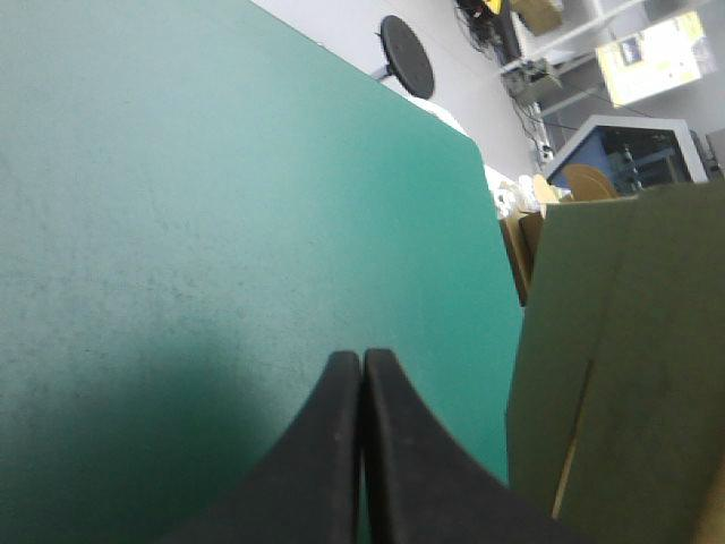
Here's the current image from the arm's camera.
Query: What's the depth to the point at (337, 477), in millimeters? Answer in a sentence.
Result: The point at (337, 477) appears at a camera distance of 72 mm.
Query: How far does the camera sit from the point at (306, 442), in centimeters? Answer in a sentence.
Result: The point at (306, 442) appears at a camera distance of 8.1 cm.
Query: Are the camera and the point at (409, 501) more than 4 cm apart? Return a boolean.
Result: True
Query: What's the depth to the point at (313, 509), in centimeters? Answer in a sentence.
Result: The z-distance from the camera to the point at (313, 509) is 6.4 cm.
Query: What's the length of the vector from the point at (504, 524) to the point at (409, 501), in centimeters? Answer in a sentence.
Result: The direct distance between the point at (504, 524) and the point at (409, 501) works out to 1.1 cm.
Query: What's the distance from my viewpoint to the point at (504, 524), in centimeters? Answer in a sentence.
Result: From the viewpoint of this photo, the point at (504, 524) is 6.0 cm away.
